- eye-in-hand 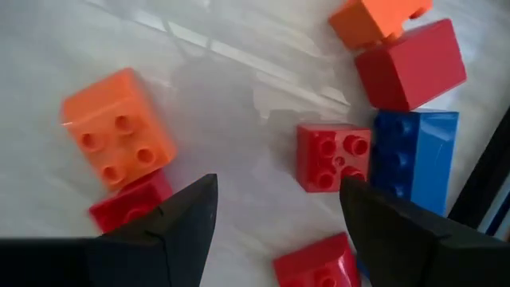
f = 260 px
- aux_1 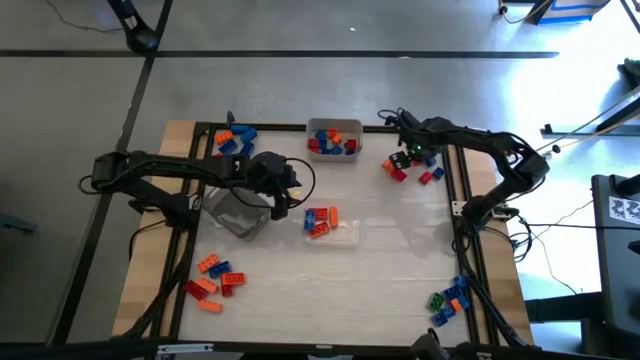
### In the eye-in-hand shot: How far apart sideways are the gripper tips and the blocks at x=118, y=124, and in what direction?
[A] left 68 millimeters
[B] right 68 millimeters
[A]

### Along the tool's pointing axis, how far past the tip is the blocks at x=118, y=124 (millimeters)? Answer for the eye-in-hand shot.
9 millimeters

